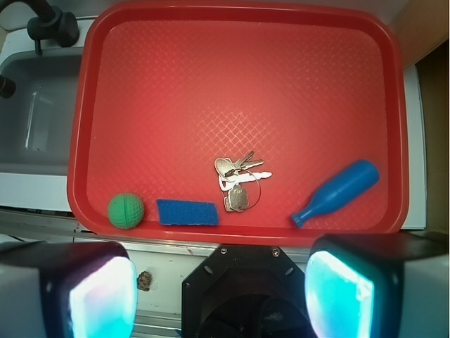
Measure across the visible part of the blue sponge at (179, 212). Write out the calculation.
Actual size ≈ 6.9 cm
Edges: (158, 212), (217, 212)
Apparent size = 217 - 158 = 59 px
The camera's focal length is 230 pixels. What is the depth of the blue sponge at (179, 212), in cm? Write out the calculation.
Depth = focal length · actual size / apparent size = 230 · 6.9 / 59 = 26.9 cm
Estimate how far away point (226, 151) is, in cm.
28.9
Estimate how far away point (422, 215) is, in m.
0.285
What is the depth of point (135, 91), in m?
0.298
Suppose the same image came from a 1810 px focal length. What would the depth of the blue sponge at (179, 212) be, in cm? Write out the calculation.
Depth = focal length · actual size / apparent size = 1810 · 6.9 / 59 = 211.7 cm
